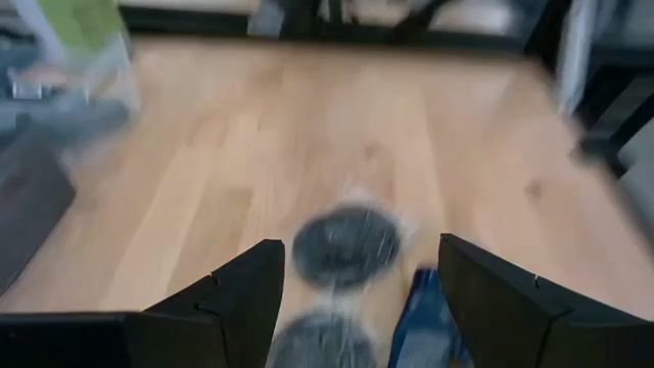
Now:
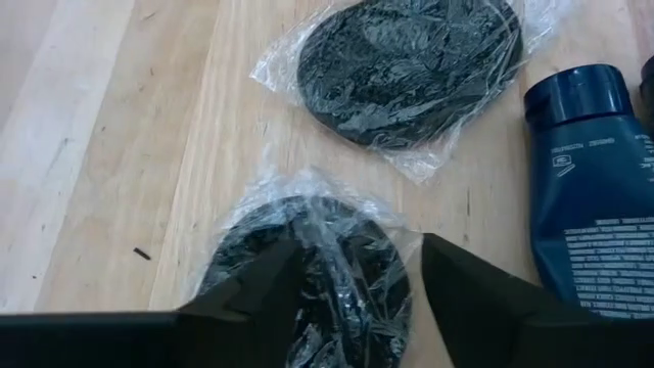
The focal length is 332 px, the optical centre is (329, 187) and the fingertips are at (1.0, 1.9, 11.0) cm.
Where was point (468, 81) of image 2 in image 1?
[372, 261]
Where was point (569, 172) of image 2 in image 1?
[414, 311]
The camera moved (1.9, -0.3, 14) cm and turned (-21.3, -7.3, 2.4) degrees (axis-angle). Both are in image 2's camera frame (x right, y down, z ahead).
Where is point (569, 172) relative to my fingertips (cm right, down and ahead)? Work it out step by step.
Match in image 1: (414, 311)
Lens distortion: small
With the camera's turn undone = (414, 311) rotated by (21.3, 7.3, -2.4) degrees = (457, 180)
Disparity in x = 457 - 569 = -112 px
Pixels from centre = 457 - 329 = 128 px
Depth = (focal length · move right - pixels from centre · move ahead) / disparity = (332 · 1.9 - 128 · 14) / (-112) = (630.8 - 1792) / (-112) = -1161.2 / (-112) = 10.4 cm
Right of the camera = (x - centre x) · depth / focal length = (569 - 329) · 10.4 / 332 = 7.5 cm
Down from the camera = (y - centre y) · depth / focal length = (172 - 187) · 10.4 / 332 = -0.5 cm
Offset = (right, down, depth) - fingertips = (7.5, -0.5, 10.4) - (1.0, 1.9, 11.0) = (6.5, -2.4, -0.6) cm
Would the fingertips close on that exact spot? no
